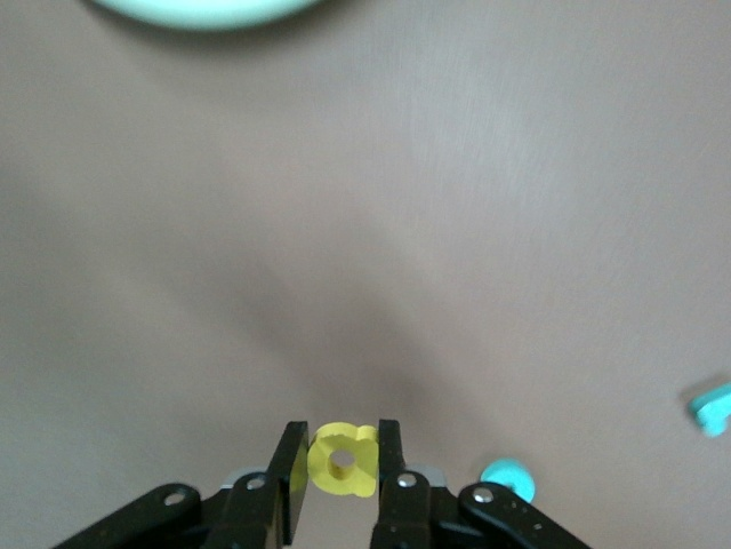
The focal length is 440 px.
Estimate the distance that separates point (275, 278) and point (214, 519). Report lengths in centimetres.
It comes to 12.0 cm.
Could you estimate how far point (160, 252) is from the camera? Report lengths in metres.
The depth is 0.212 m.
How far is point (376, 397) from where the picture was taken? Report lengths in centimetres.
Point (376, 397) sits about 21.8 cm away.
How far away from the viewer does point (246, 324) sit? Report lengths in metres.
About 0.215 m from the camera.
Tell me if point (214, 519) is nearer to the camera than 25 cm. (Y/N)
Y.
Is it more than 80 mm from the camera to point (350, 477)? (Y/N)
Y.
